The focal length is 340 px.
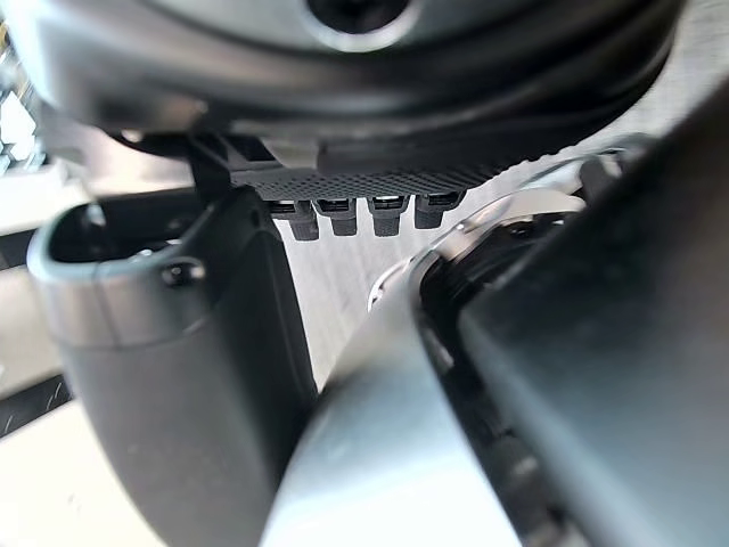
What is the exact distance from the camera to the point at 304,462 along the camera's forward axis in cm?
6.1

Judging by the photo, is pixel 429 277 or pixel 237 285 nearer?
pixel 237 285

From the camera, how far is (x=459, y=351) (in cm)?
6.5

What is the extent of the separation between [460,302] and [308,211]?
60 mm

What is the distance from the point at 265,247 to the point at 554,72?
1.99 inches

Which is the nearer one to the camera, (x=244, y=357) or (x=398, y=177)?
(x=244, y=357)

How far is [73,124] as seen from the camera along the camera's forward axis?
1.86 inches

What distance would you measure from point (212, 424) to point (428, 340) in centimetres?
4.0

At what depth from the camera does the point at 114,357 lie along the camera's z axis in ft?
0.155

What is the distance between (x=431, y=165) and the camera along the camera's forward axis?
0.063 meters

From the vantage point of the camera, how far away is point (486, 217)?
0.469ft

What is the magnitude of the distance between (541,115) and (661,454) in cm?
4.6

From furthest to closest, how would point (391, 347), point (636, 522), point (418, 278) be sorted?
point (418, 278)
point (391, 347)
point (636, 522)

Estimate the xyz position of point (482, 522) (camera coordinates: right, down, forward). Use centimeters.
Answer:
(1.5, 3.3, 4.6)

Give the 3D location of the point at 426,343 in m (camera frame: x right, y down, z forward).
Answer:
(0.011, 0.013, 0.068)

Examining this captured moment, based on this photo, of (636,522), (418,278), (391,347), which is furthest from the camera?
(418,278)

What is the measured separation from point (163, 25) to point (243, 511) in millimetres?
73

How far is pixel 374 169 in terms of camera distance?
0.063m

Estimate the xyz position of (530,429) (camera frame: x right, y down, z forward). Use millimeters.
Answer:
(21, 20, 46)

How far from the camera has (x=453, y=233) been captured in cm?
12.1

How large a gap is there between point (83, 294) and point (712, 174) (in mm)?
80

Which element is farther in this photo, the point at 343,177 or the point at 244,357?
the point at 343,177

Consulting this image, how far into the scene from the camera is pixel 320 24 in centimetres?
4.0
